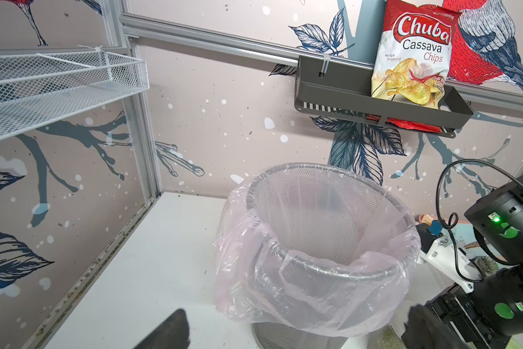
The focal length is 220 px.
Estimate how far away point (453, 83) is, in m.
0.572
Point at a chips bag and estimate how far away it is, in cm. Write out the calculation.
Pixel: (412, 62)
Opposite edges: (378, 46), (450, 60)
Size in pixels = √((450 − 378)² + (60 − 46)²) = 73 px
Actual size ≈ 16.1 cm
Depth = focal length × actual size ÷ size in pixels = 220 × 16.1 ÷ 73 = 48.5 cm
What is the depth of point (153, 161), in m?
0.678
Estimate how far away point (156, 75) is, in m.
0.570
